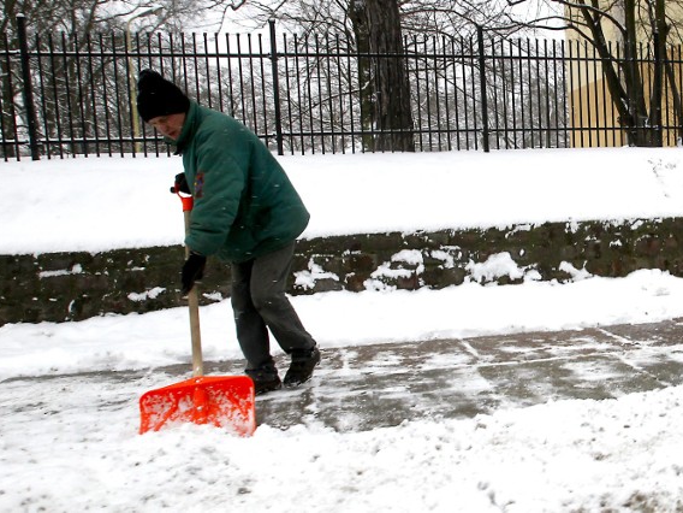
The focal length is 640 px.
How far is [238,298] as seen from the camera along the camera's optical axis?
4.03 metres

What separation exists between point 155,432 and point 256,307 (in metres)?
0.99

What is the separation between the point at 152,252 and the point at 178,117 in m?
2.35

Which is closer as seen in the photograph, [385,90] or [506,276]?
[506,276]

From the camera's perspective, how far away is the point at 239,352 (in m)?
5.10

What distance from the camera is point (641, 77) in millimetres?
9399

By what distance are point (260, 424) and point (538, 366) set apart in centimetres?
200

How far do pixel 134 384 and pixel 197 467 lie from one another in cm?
175

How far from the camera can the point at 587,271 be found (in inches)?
258

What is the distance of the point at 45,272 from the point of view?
5507 millimetres

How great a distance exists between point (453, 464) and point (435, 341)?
247 cm

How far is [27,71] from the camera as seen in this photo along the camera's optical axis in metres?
6.50

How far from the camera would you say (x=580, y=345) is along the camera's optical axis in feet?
16.0

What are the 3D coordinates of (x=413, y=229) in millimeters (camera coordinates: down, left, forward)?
(-264, -698, 6175)

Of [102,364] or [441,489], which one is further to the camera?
[102,364]

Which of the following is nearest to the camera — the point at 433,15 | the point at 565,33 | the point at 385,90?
the point at 385,90

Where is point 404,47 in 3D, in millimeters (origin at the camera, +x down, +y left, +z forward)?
(-2633, -797, 7997)

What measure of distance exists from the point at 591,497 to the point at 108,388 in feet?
10.4

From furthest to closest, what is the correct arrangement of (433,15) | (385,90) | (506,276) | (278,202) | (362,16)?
(433,15) > (362,16) > (385,90) > (506,276) > (278,202)

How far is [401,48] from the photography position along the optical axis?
825cm

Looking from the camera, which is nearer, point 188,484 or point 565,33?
point 188,484

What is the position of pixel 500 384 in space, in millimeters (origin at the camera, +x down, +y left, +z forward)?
(803, -999, 3957)

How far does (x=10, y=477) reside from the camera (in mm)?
2795
